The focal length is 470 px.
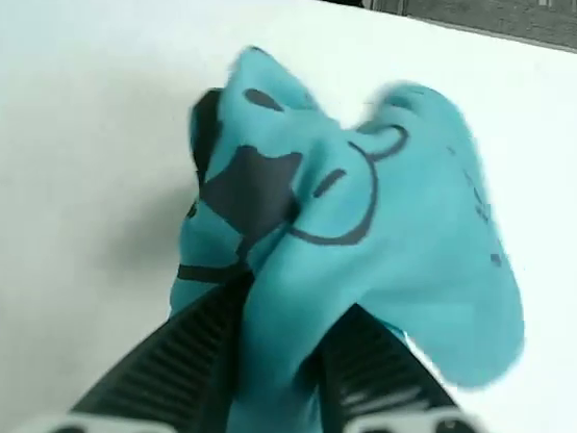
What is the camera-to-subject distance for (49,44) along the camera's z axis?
1.094 feet

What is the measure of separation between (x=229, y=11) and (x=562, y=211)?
0.28 m

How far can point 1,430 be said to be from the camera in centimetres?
28.1

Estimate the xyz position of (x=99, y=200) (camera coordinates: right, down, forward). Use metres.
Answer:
(-0.126, -0.011, 0.315)

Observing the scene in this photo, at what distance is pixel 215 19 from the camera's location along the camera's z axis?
0.35m

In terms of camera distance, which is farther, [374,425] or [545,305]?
[545,305]

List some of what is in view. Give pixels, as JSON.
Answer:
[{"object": "bunched teal shirt", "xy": [405, 210]}]

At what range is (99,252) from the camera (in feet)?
1.01

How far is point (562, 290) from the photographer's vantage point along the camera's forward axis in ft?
1.07

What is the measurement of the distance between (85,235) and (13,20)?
16.7 centimetres

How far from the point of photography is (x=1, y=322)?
295 millimetres

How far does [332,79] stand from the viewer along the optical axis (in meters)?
0.35

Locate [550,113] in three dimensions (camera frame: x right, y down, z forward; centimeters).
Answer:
(19.5, -7.7, 35.5)

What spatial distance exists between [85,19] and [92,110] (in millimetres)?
71

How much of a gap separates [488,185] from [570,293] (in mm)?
90

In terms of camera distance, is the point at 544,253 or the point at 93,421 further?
the point at 544,253

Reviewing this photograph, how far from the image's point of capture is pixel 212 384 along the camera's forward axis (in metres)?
0.09
